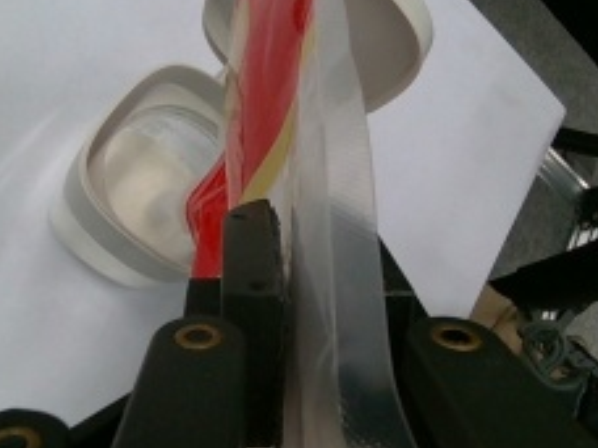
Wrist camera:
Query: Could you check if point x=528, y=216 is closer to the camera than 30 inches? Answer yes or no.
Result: no
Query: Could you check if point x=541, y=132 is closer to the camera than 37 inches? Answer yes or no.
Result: yes
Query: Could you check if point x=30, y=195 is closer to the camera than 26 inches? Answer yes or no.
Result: yes
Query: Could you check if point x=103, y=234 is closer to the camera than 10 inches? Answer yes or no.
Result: yes
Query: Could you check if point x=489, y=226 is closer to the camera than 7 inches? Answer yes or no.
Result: no
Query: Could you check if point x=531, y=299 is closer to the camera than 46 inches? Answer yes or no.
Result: yes
